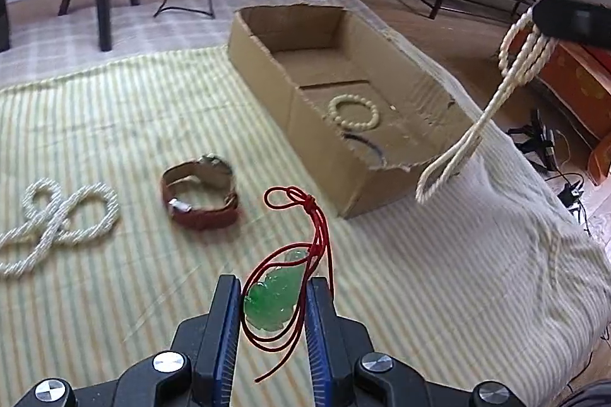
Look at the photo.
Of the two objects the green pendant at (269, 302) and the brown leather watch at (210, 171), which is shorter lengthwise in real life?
green pendant
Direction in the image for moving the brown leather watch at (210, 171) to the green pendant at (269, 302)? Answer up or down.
down
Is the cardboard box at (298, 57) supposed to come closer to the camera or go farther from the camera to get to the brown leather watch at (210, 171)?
closer
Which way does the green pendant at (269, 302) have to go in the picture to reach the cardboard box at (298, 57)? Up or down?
up
